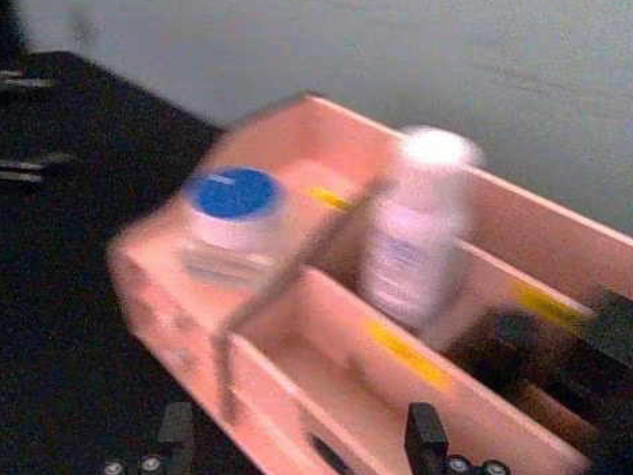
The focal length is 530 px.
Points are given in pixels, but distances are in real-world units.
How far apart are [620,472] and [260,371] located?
0.750ft

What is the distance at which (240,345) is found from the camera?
0.915 feet

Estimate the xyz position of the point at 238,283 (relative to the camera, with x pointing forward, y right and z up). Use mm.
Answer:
(321, -47, -28)

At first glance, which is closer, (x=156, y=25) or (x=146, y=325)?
(x=146, y=325)

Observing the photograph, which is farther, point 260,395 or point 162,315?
point 162,315

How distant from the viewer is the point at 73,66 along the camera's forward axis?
77.7cm

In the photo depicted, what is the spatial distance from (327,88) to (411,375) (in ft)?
1.038

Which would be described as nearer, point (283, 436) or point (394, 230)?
point (394, 230)

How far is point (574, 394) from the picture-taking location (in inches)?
9.26

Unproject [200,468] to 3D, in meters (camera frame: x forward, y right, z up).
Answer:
(0.318, -0.071, -0.142)

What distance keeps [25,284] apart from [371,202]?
30.4 centimetres

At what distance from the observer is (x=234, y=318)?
285 mm

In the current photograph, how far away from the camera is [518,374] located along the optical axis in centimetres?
26.2

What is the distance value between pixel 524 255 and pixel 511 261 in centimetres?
1.1

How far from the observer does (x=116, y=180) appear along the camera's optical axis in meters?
0.554

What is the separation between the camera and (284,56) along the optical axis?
1.729 feet

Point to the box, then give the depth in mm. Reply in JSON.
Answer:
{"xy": [294, 333], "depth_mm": 333}

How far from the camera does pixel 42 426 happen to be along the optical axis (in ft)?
1.087
